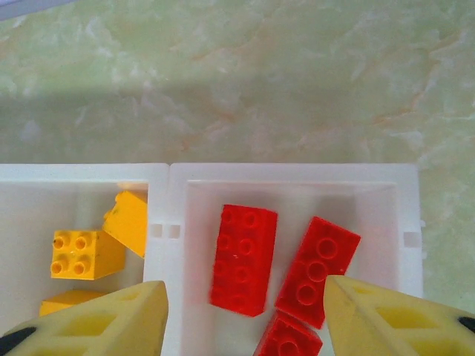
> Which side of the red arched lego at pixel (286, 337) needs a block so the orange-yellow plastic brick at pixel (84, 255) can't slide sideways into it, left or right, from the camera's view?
left
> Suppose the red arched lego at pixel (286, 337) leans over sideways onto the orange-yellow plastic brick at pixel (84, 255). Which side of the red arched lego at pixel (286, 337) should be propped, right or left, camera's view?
left
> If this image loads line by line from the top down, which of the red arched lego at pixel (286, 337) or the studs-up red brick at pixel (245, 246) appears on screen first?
the studs-up red brick
